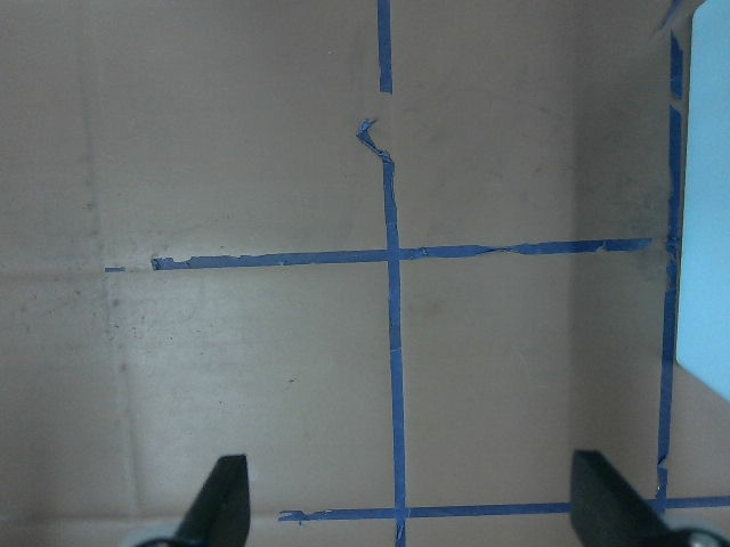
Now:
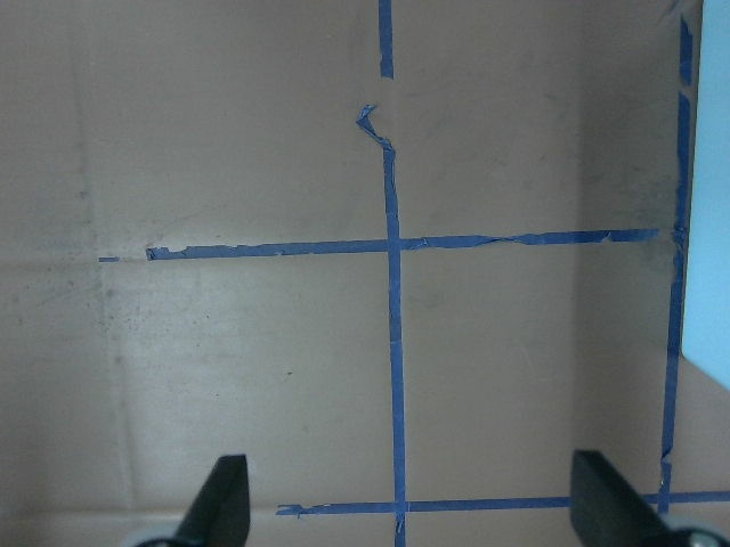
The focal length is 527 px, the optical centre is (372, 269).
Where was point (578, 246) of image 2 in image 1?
[574, 256]
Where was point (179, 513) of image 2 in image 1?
[181, 516]
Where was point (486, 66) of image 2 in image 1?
[482, 81]
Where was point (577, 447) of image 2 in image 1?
[577, 448]
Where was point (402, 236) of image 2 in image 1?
[401, 246]
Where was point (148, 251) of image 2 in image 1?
[154, 261]
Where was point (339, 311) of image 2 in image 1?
[340, 320]
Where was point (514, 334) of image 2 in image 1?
[512, 342]
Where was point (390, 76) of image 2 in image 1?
[389, 91]
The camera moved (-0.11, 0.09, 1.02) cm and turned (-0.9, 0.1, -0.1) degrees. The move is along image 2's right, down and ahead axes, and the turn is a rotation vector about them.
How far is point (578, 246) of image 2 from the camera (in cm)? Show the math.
In image 1: (574, 256)
Lens distortion: small
Without the rotation = (574, 256) rotated by (0.9, -0.1, 0.1) degrees = (573, 248)
Parallax in x = 573 − 578 = -5 px, too small to triangulate
Depth ≈ 44.3 cm
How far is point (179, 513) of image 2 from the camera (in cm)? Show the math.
In image 1: (181, 516)
Lens distortion: small
Without the rotation = (181, 516) rotated by (0.9, -0.1, 0.1) degrees = (181, 506)
Parallax in y = 506 − 513 = -7 px, too small to triangulate
Depth ≈ 48.9 cm
